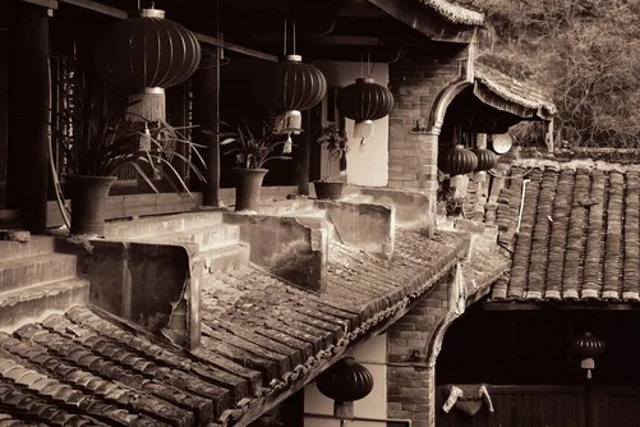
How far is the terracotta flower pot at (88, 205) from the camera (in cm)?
579.7
